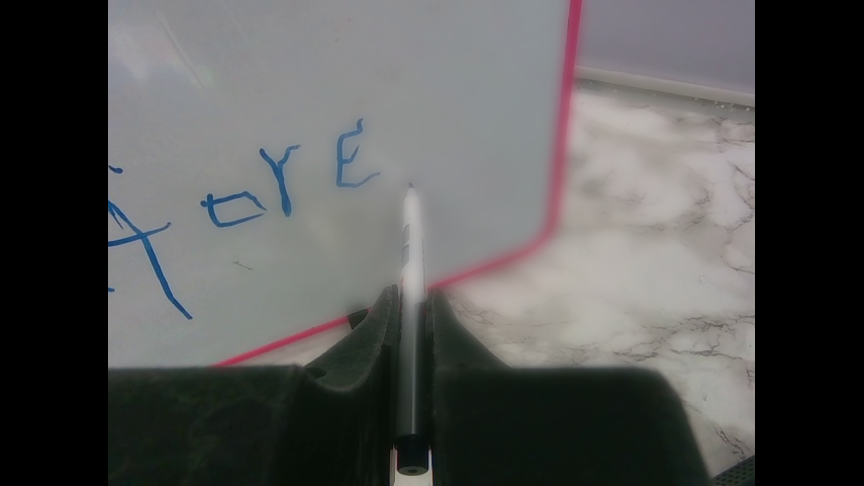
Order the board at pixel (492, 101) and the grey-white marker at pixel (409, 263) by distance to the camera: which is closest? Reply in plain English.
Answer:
Between the board at pixel (492, 101) and the grey-white marker at pixel (409, 263), the one closer to the camera is the grey-white marker.
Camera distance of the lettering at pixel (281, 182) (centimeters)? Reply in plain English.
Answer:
The lettering at pixel (281, 182) lies at roughly 17.5 cm from the camera.
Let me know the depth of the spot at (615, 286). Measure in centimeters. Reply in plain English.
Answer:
The range from the camera to the spot at (615, 286) is 28.7 cm.
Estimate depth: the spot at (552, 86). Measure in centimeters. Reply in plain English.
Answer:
From where the picture was taken, the spot at (552, 86) is about 19.1 cm away.
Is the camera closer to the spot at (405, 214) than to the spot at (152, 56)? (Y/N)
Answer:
N
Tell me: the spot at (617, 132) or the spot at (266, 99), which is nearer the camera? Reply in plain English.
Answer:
When the spot at (617, 132) and the spot at (266, 99) are compared by distance to the camera, the closer is the spot at (266, 99).
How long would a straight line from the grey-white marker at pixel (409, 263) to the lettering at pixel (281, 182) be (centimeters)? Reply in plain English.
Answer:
The segment joining the grey-white marker at pixel (409, 263) and the lettering at pixel (281, 182) has a length of 7.1 cm.
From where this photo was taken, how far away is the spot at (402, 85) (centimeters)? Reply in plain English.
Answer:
The range from the camera to the spot at (402, 85) is 16.6 cm.
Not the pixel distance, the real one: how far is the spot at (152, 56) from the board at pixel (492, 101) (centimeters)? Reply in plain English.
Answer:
Going straight from the spot at (152, 56) to the board at pixel (492, 101) covers 13.3 cm.
